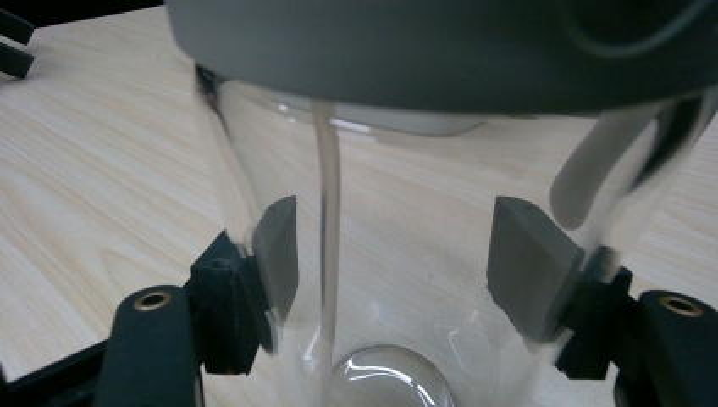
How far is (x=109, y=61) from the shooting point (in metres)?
0.38

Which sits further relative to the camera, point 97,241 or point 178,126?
point 178,126

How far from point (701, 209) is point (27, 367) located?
31.3 centimetres

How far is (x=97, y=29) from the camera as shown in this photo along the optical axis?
1.556 feet

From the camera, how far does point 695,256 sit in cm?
17.1

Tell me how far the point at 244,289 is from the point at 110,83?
0.35m

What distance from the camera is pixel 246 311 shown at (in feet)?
0.25

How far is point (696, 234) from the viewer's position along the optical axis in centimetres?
18.4

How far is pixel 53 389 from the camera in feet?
0.19

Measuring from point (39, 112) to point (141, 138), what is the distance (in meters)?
0.10

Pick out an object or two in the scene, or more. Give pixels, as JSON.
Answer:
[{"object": "grey lid", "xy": [441, 51]}, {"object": "bottle", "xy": [407, 280]}, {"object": "pale straw", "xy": [327, 255]}]

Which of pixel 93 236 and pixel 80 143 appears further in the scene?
pixel 80 143

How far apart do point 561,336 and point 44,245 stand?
0.21 meters

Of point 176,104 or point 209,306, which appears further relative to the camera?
point 176,104

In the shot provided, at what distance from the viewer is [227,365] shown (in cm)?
7.3

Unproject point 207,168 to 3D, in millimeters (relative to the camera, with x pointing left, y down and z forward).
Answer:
(92, -21, 223)

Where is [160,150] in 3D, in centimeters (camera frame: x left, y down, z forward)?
(13.0, -3.5, 24.0)

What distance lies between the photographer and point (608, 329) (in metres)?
0.07
